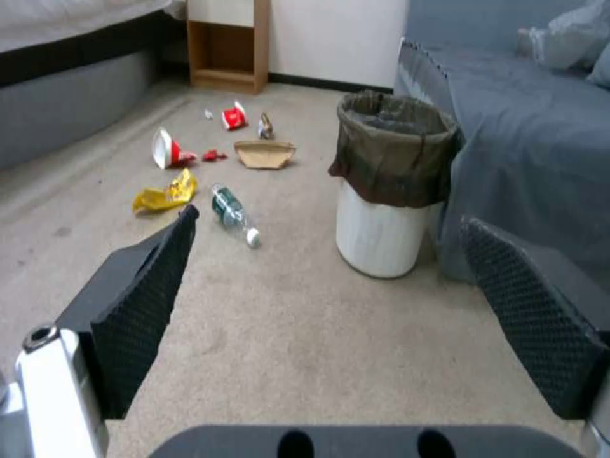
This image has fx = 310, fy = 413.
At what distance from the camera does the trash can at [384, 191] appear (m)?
~0.597m

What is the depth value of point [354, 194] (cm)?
~64.5cm

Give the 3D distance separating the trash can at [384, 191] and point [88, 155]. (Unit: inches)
~38.5in

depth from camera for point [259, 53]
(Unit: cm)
~173.2cm

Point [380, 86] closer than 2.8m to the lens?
Yes

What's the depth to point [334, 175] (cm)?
~65.4cm

